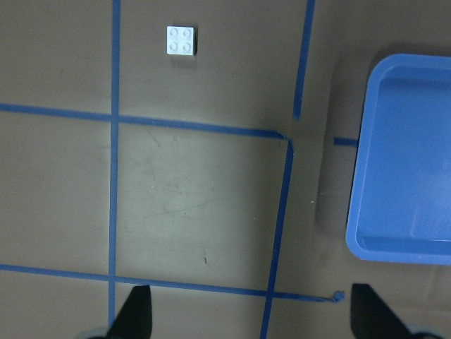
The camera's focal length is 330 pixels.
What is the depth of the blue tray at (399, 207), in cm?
43.7
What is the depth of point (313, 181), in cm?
45.9
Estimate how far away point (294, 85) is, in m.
0.430
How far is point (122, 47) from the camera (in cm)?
42.3
